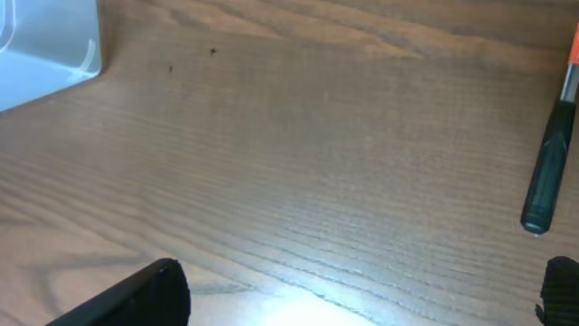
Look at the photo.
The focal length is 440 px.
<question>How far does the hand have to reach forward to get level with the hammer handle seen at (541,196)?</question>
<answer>15.0 centimetres</answer>
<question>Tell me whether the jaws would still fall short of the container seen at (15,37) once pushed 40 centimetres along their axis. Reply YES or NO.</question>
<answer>NO</answer>
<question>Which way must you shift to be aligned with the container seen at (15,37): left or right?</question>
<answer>Left</answer>
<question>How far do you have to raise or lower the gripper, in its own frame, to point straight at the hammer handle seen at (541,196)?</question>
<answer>Down 7.0 centimetres</answer>
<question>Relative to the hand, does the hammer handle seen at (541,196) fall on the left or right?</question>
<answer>Right</answer>
